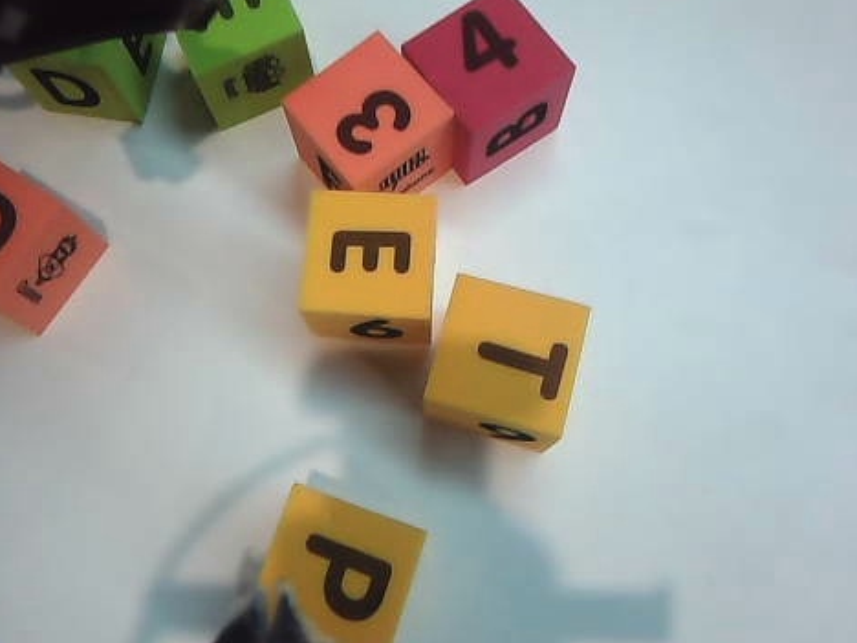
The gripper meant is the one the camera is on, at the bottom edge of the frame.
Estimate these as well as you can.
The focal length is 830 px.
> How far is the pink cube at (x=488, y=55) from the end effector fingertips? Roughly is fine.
The gap is 29 cm.
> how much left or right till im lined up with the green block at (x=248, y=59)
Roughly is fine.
For the green block at (x=248, y=59): 4 cm left.
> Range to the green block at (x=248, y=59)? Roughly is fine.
36 cm or so.
